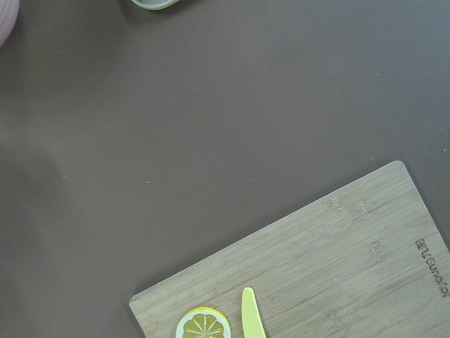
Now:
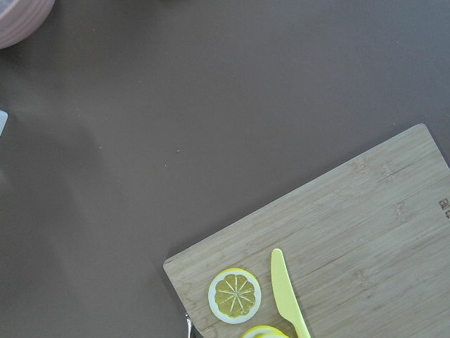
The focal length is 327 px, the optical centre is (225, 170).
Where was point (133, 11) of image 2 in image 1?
[103, 33]
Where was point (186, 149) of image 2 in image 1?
[156, 181]
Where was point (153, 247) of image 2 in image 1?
[120, 283]
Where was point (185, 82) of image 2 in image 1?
[157, 109]
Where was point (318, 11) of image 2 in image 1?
[297, 39]
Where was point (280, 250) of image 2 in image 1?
[251, 289]
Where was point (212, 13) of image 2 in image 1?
[186, 37]
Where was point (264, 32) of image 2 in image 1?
[240, 60]
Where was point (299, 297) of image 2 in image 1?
[270, 337]
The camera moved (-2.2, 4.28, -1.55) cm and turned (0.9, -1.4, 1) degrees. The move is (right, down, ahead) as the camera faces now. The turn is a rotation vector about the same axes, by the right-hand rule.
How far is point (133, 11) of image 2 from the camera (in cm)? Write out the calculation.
In image 1: (103, 33)
Lens distortion: small
Corrected for the turn = (103, 33) rotated by (-0.9, 1.4, -1) degrees = (110, 42)
Disparity in y = 42 - 11 = 31 px
Pixels from centre = 42 - 170 = -128 px
Depth = (focal length * move down - pixels from centre * move ahead) / disparity = (327 * 4.28 - (-128) * (-1.55)) / 31 = (1399.56 - 198.4) / 31 = 1201.16 / 31 = 38.7 cm
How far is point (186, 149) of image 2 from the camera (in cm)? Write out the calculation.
In image 1: (156, 181)
Lens distortion: small
Corrected for the turn = (156, 181) rotated by (-0.9, 1.4, -1) degrees = (165, 187)
Disparity in y = 187 - 149 = 38 px
Pixels from centre = 187 - 170 = 17 px
Depth = (focal length * move down - pixels from centre * move ahead) / disparity = (327 * 4.28 - 17 * (-1.55)) / 38 = (1399.56 - (-26.35)) / 38 = 1425.91 / 38 = 37.5 cm
